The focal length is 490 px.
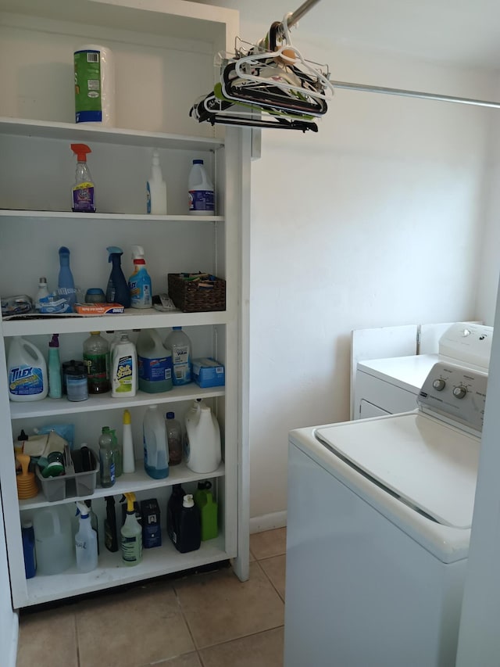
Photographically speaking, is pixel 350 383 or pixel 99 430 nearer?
pixel 99 430

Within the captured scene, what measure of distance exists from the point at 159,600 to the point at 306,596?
0.90 meters

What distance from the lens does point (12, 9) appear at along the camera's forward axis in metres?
1.72

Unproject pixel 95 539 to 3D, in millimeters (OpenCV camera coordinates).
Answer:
(-641, 857, 2049)

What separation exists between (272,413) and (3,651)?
143cm

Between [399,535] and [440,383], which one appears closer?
[399,535]

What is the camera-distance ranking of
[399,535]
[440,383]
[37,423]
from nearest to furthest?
[399,535] → [440,383] → [37,423]

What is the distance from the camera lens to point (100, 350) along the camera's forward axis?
6.51ft

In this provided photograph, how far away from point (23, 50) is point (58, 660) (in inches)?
86.9

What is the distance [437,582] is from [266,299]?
157 centimetres

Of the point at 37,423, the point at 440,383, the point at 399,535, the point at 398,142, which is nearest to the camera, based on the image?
the point at 399,535

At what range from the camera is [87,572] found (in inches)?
80.0

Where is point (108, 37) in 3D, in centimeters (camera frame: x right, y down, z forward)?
(-54, -112, 187)

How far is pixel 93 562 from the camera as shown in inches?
80.5

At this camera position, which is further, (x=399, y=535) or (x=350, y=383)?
(x=350, y=383)

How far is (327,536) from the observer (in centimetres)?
132

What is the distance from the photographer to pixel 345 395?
2645 mm

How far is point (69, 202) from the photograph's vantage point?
1.93 m

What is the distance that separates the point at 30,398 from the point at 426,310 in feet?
6.78

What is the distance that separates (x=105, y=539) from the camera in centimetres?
221

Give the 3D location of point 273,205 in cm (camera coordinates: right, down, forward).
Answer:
(11, -60, 229)

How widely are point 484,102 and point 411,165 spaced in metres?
0.58

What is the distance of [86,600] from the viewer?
2.06 meters
